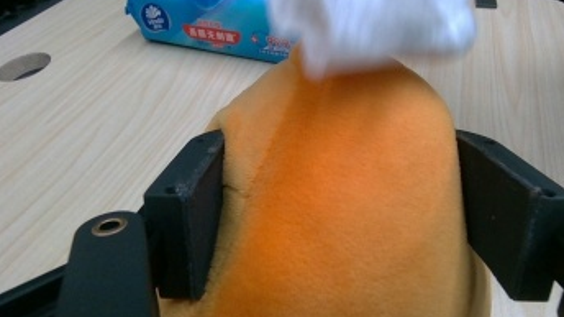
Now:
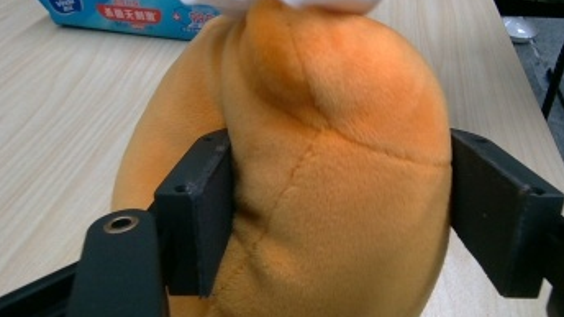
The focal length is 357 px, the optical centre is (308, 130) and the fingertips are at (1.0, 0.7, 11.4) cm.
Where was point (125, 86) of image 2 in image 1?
[204, 103]
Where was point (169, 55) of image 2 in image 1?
[244, 74]
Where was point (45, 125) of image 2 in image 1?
[135, 136]
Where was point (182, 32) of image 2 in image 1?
[258, 53]
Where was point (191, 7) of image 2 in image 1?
[269, 32]
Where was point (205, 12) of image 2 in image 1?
[282, 36]
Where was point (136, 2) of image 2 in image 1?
[219, 24]
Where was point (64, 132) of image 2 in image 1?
[152, 144]
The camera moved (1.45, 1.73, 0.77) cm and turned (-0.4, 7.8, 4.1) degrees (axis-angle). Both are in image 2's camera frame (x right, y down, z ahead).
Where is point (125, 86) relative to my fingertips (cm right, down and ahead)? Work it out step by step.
Match in image 1: (204, 103)
Lens distortion: small
Without the rotation = (204, 103) rotated by (0.4, -7.8, -4.1) degrees = (147, 109)
Shift in y = 109 - 86 = 23 px
Pixels from centre = 109 - 130 = -21 px
Depth = (focal length * move down - pixels from centre * move ahead) / shift = (357 * 1.73 - (-21) * 0.77) / 23 = (617.61 - (-16.17)) / 23 = 633.78 / 23 = 27.6 cm
Right of the camera = (x - centre x) * depth / focal length = (125 - 308) * 27.6 / 357 = -14.1 cm
Down from the camera = (y - centre y) * depth / focal length = (86 - 130) * 27.6 / 357 = -3.4 cm
Offset = (right, down, depth) - fingertips = (-14.1, -3.4, 27.6) - (1.0, 0.7, 11.4) = (-15.1, -4.1, 16.2) cm
Would the fingertips close on that exact spot? no
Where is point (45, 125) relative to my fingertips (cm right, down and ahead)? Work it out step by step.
Match in image 1: (135, 136)
Lens distortion: small, but the parallax is too slight for a reliable depth
Depth ≈ 24.3 cm
Right of the camera ≈ -18.1 cm
Down from the camera ≈ -0.3 cm
Offset = (right, down, depth) - fingertips = (-18.1, -0.3, 24.3) - (1.0, 0.7, 11.4) = (-19.1, -1.0, 12.9) cm
Would the fingertips close on that exact spot? no
